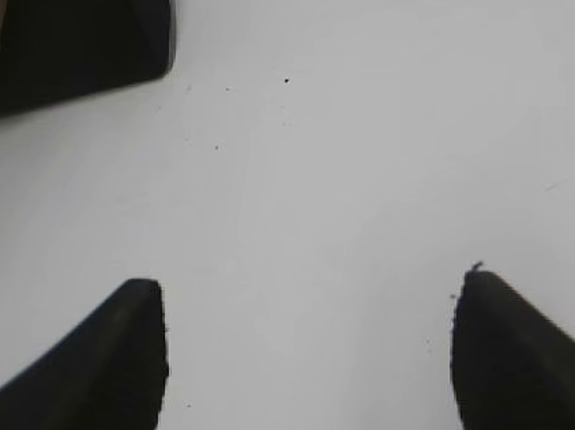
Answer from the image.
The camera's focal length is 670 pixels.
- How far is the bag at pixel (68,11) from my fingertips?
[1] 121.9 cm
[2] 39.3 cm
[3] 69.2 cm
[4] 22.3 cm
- 2
